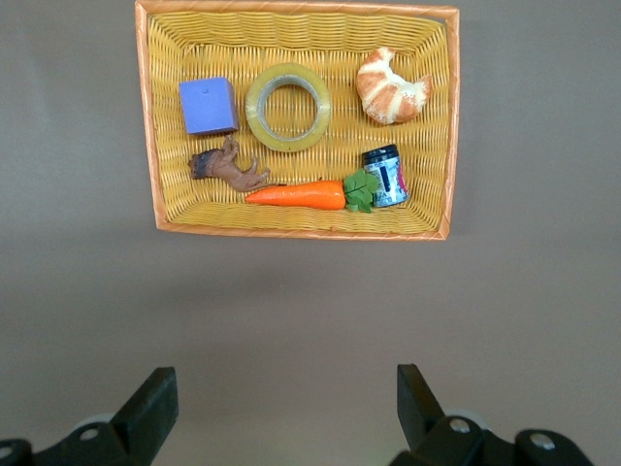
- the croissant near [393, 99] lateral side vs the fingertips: right
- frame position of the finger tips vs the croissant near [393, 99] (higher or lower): lower
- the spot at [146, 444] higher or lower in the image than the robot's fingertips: lower
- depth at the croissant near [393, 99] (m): 0.476
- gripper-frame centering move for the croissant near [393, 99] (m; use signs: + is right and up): [0.117, 0.194]
